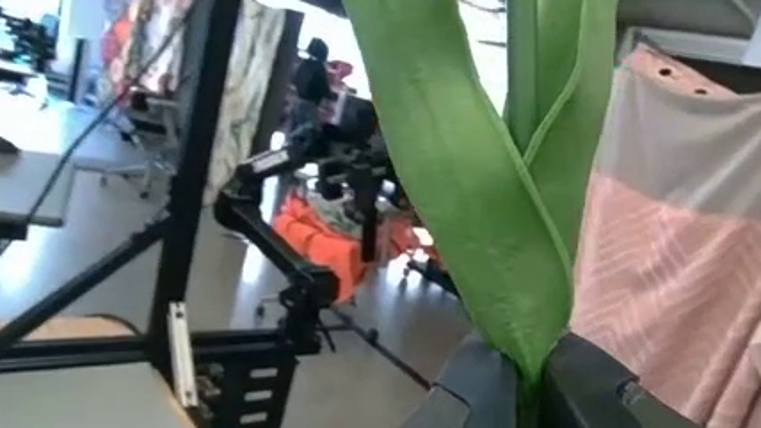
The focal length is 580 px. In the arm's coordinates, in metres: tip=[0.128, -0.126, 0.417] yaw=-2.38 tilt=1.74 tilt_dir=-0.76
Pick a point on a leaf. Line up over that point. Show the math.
Leaf: pixel (454, 153)
Where the gripper would land: (514, 347)
Gap right in the picture ≈ -0.021 m
Gap up in the picture ≈ -0.015 m (measured in the arm's xy plane; from this camera angle, the point appears above the landing spot)
Picture right, in the arm's axes = (cos(yaw), sin(yaw)) = (cos(-2.38), sin(-2.38)) = (-0.724, -0.690)
Picture up, in the arm's axes = (-sin(yaw), cos(yaw)) = (0.690, -0.724)
Move = gap right × picture right + gap up × picture up = -0.021 × (-0.724, -0.690) + (-0.015) × (0.690, -0.724) = (0.005, 0.025) m
Goal = tip + move = (0.128, -0.126) + (0.005, 0.025) = (0.133, -0.101) m
Length of the move = √(0.005² + 0.025²) = 0.025 m
Already lined up (within 0.02 m)? 0.025 ≥ 0.02, so no
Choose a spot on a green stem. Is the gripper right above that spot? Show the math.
Green stem: pixel (521, 107)
Where the gripper would land: (514, 347)
Gap right in the picture ≈ -0.012 m
Gap up in the picture ≈ -0.008 m (measured in the arm's xy plane; from this camera angle, the point appears above the landing spot)
Picture right, in the arm's axes = (cos(yaw), sin(yaw)) = (cos(-2.38), sin(-2.38)) = (-0.724, -0.690)
Picture up, in the arm's axes = (-sin(yaw), cos(yaw)) = (0.690, -0.724)
Move = gap right × picture right + gap up × picture up = -0.012 × (-0.724, -0.690) + (-0.008) × (0.690, -0.724) = (0.003, 0.014) m
Goal = tip + move = (0.128, -0.126) + (0.003, 0.014) = (0.131, -0.112) m
Length of the move = √(0.003² + 0.014²) = 0.014 m
Lined up (within 0.02 m)? 0.014 < 0.02, so yes
